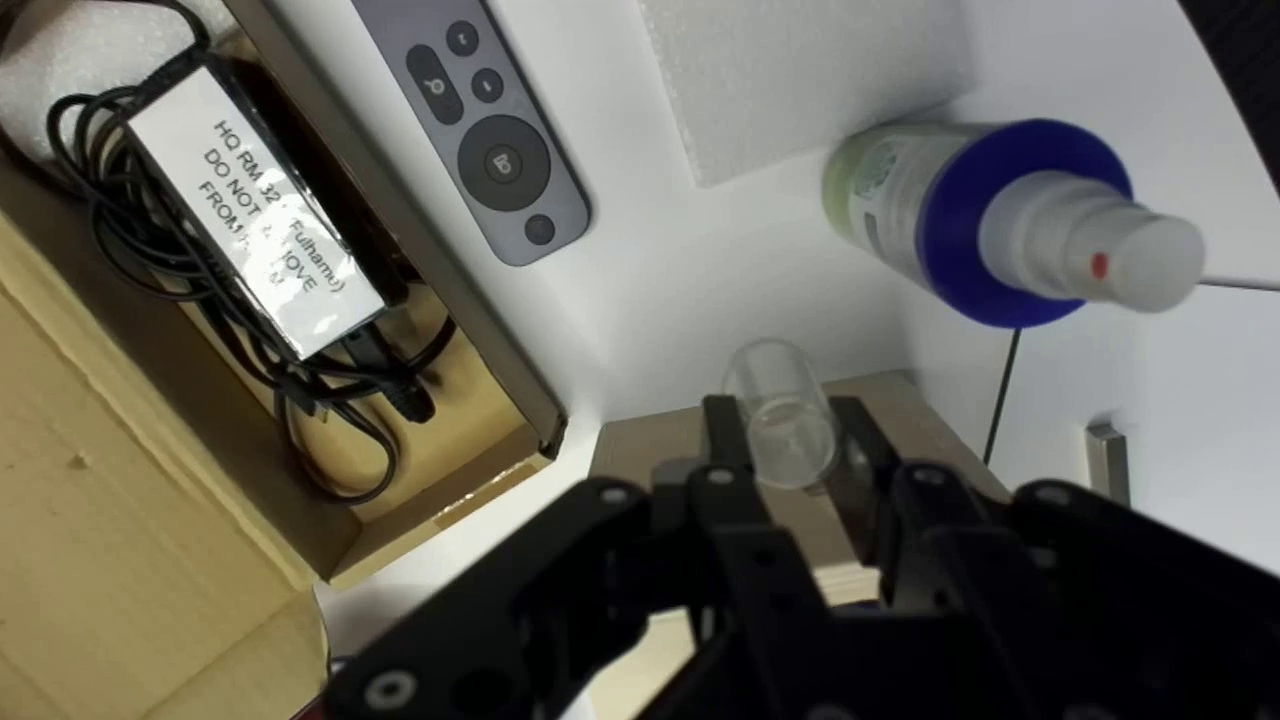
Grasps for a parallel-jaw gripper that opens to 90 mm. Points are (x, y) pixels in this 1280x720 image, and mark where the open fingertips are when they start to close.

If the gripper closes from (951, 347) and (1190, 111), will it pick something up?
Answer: Yes

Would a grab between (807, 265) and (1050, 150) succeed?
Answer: No

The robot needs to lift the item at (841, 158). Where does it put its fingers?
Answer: [[952, 365], [1174, 81]]

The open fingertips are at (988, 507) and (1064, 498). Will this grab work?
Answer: No

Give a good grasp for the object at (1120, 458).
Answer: [[1063, 460], [1141, 450]]

